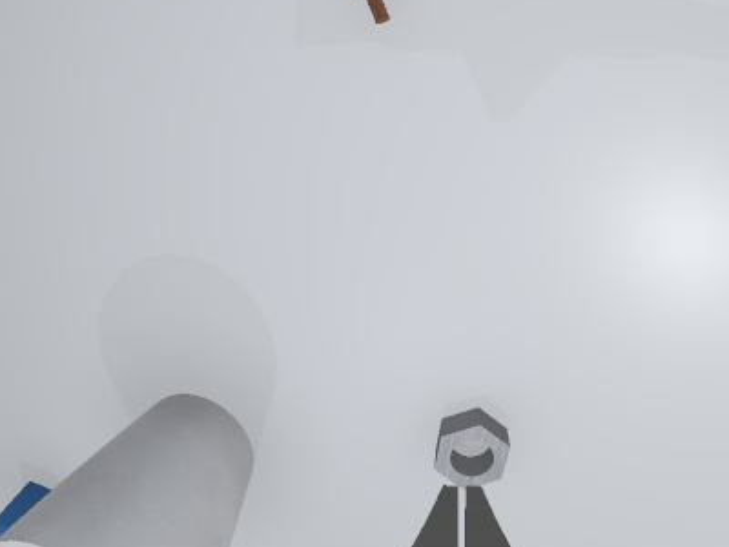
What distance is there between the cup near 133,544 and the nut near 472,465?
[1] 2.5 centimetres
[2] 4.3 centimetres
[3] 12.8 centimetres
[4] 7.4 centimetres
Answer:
[3] 12.8 centimetres
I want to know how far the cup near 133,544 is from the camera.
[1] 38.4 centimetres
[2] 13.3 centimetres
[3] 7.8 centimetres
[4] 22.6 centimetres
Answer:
[2] 13.3 centimetres
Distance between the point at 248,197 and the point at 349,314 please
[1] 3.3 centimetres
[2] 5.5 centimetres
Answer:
[2] 5.5 centimetres
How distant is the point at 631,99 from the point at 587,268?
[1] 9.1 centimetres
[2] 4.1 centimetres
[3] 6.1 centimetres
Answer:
[3] 6.1 centimetres
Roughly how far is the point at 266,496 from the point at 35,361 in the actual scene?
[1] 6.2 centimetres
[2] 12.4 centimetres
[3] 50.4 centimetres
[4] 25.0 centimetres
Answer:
[2] 12.4 centimetres
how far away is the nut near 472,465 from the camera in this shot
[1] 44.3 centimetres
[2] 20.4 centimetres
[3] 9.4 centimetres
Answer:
[2] 20.4 centimetres
